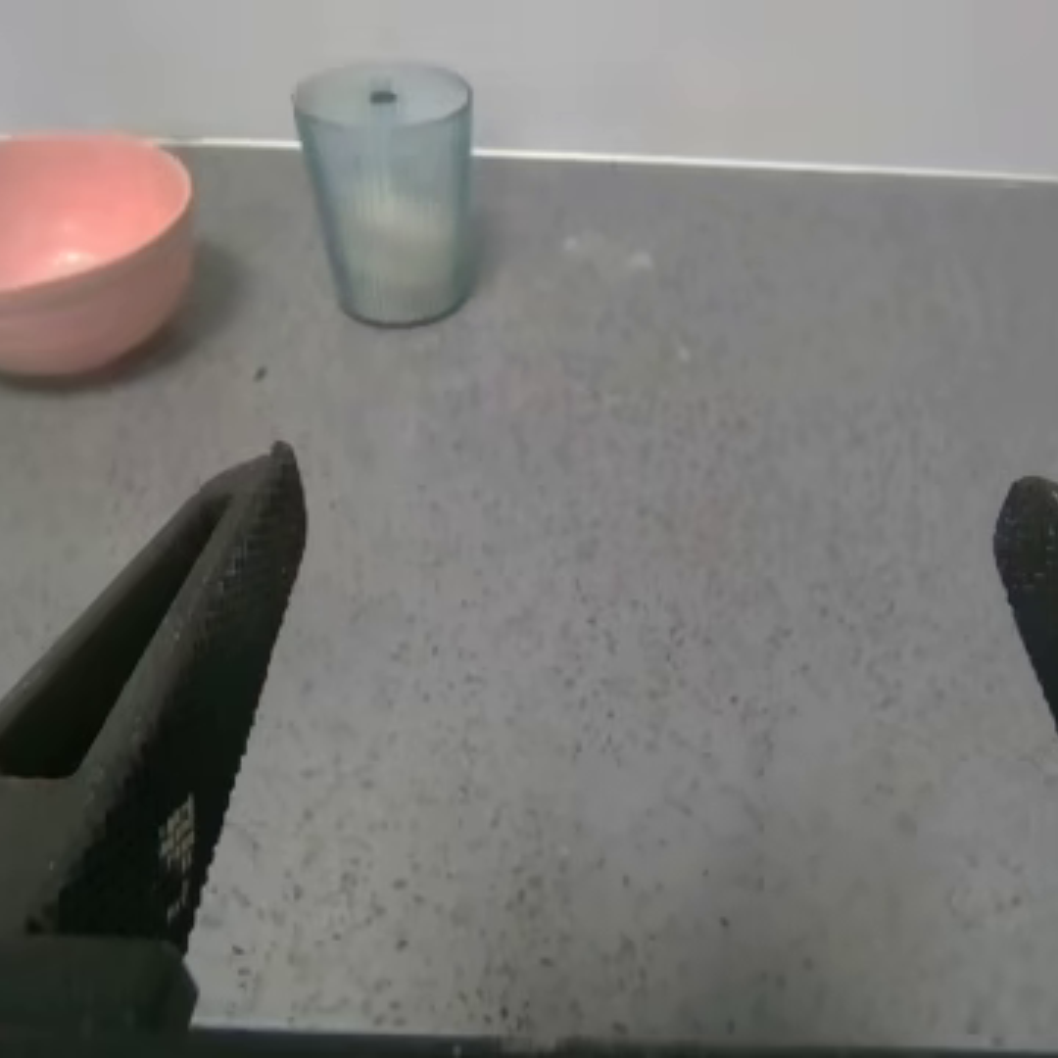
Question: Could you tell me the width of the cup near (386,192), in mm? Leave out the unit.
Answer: 75

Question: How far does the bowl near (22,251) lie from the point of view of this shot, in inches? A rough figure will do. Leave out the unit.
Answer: 19

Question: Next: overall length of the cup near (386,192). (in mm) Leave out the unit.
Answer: 129

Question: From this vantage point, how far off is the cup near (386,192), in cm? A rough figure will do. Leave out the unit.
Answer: 44

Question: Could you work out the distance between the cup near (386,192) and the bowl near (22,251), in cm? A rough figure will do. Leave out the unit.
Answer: 20

